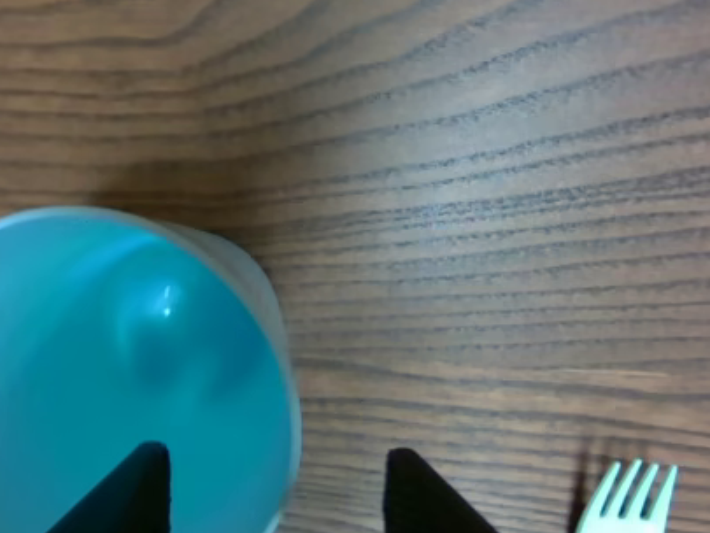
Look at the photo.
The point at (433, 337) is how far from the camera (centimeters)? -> 18.0
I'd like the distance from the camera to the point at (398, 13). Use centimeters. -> 16.7
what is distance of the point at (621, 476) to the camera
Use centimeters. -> 18.7
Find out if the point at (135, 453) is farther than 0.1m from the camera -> no
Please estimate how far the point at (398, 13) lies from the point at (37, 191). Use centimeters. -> 12.3
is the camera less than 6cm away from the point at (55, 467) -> no
